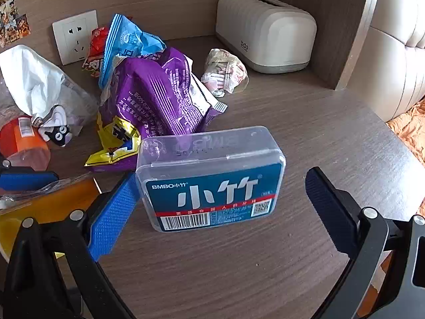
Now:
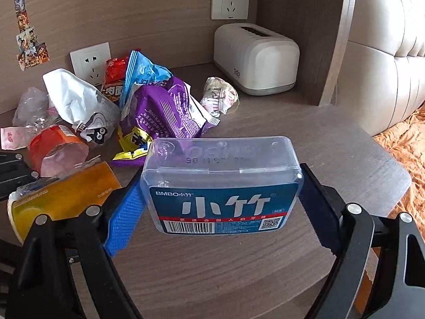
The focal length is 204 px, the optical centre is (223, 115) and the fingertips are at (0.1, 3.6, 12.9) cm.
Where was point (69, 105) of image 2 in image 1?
[31, 90]
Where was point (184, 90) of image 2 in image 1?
[184, 66]
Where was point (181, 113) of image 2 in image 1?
[179, 97]
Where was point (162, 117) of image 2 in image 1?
[153, 102]
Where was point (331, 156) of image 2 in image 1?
[351, 148]
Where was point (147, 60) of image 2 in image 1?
[134, 27]
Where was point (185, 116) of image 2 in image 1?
[184, 100]
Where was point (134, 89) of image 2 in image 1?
[116, 63]
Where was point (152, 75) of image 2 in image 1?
[138, 45]
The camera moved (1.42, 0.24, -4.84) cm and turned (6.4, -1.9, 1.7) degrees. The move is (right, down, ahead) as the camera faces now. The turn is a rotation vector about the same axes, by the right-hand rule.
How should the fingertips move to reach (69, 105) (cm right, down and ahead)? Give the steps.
Match in image 1: (31, 90)
Lens distortion: too large to triangulate
Depth ≈ 19.2 cm
Right of the camera ≈ -18.3 cm
Down from the camera ≈ -1.3 cm
From the fingertips = (right, down, depth) − fingertips = (-18.3, -1.3, 19.2) − (0.1, 3.6, 12.9) = (-18.4, -4.9, 6.3) cm
Would closing now pinch that exact spot? no
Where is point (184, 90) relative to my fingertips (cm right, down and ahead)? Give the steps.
Match in image 1: (184, 66)
Lens distortion: small
With the camera's turn undone = (184, 66) rotated by (-6.4, 1.9, -1.7) degrees = (191, 91)
Disparity in x = 191 − 184 = 7 px, too small to triangulate
Depth ≈ 21.7 cm
Right of the camera = (x − centre x) × depth / focal length = (184 − 223) × 21.7 / 204 = -4.1 cm
Down from the camera = (y − centre y) × depth / focal length = (90 − 115) × 21.7 / 204 = -2.7 cm
From the fingertips = (right, down, depth) − fingertips = (-4.1, -2.7, 21.7) − (0.1, 3.6, 12.9) = (-4.2, -6.3, 8.8) cm
Would closing now pinch that exact spot? no
